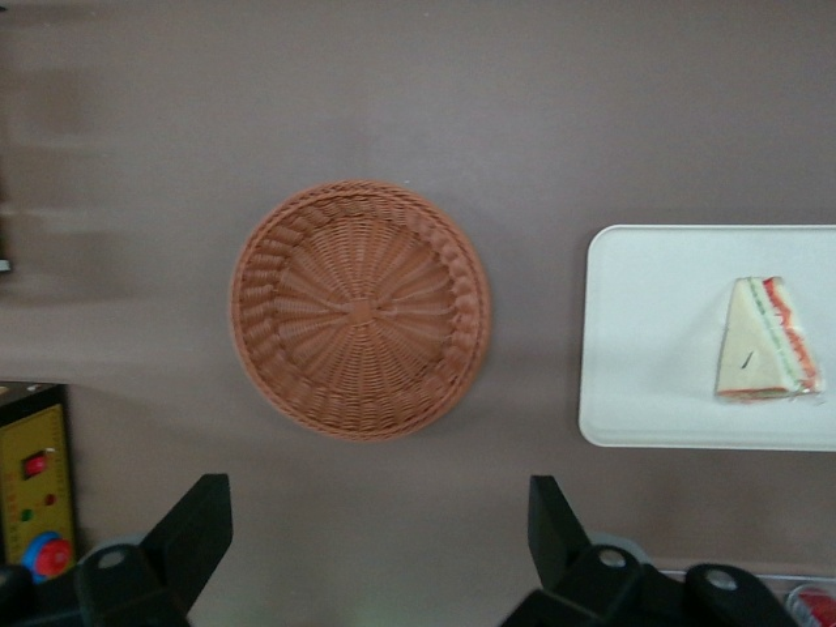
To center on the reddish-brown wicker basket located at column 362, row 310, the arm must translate left.
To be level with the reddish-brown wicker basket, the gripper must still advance seventeen inches.
